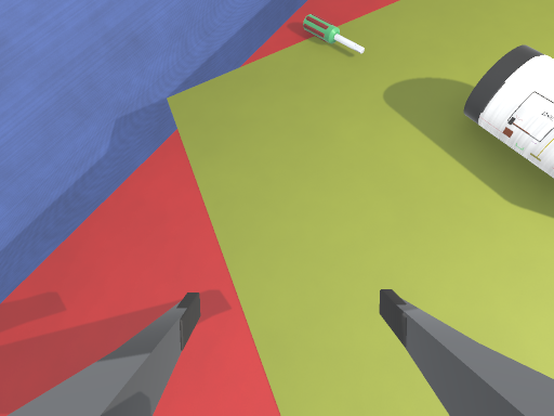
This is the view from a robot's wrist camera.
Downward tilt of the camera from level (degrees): 60 deg
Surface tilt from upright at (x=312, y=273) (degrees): 90 deg
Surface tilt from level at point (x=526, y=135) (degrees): 83 deg
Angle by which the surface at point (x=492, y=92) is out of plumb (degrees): 30 deg
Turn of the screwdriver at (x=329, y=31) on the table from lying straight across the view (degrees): 50 deg
